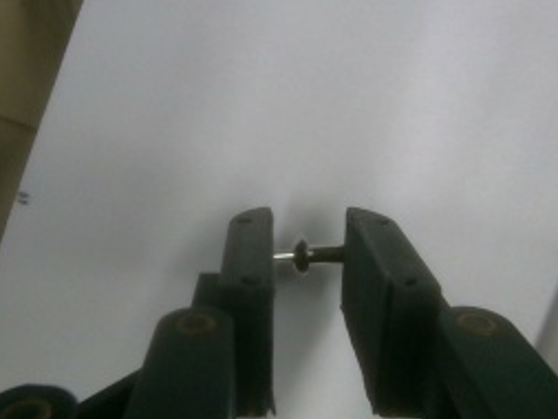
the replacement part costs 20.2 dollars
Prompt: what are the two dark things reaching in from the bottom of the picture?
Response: gripper fingers

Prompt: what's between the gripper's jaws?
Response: a small, thin metal piece

Prompt: The point at pixel 301,256 — depth? A rough figure will do.
Response: roughly 0.10m

Prompt: Is the surface at 135,89 more in the foreground than the surface at 378,371?
Response: no

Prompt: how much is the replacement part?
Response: 20.2 dollars

Prompt: dist the point at pixel 301,256 to the surface at 552,71? A rough figure will do.
Response: roughly 0.08m

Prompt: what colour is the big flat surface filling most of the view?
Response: white

